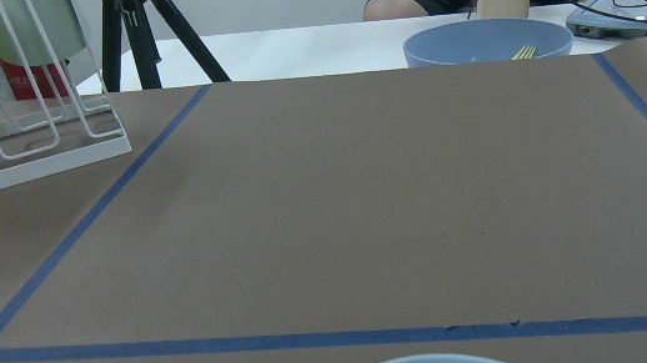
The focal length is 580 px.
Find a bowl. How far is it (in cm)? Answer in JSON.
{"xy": [481, 40], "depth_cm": 75.4}
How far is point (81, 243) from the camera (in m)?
0.37
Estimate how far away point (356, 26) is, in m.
1.18
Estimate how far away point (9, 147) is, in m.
0.50
